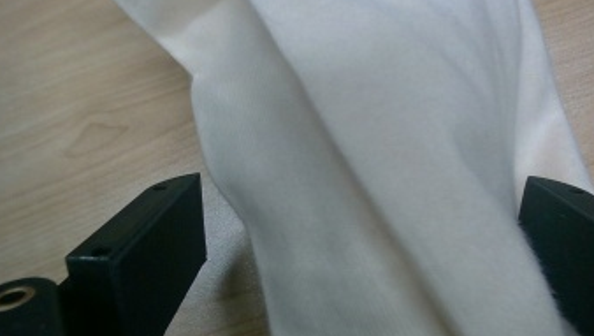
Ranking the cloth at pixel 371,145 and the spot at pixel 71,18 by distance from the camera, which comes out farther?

The spot at pixel 71,18.

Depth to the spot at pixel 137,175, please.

127 millimetres.

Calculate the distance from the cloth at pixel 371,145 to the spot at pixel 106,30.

129 millimetres.

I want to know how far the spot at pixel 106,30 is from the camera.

153 millimetres.

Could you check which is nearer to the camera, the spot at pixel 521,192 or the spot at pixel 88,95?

The spot at pixel 521,192.

